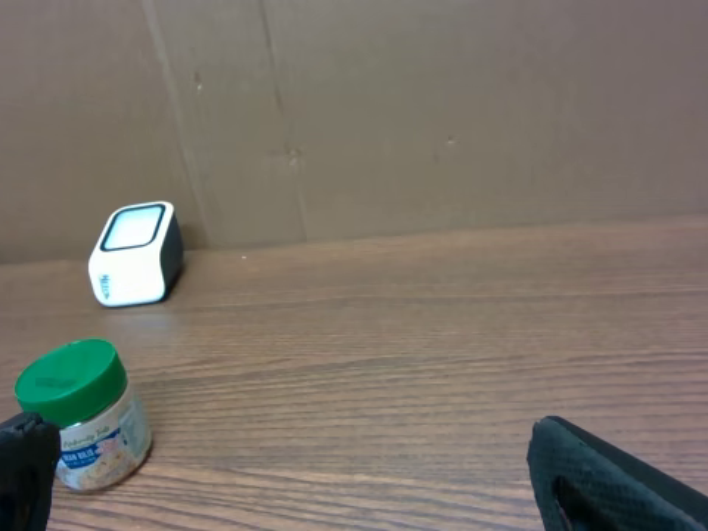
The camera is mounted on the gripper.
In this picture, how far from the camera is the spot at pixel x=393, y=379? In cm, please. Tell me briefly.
The camera is 38.5 cm from the spot at pixel x=393, y=379.

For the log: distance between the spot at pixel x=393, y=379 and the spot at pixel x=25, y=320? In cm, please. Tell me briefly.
Just about 46.5 cm.

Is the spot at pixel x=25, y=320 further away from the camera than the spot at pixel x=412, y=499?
Yes

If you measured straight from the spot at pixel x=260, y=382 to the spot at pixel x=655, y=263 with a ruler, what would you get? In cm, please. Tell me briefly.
They're about 39.8 cm apart.

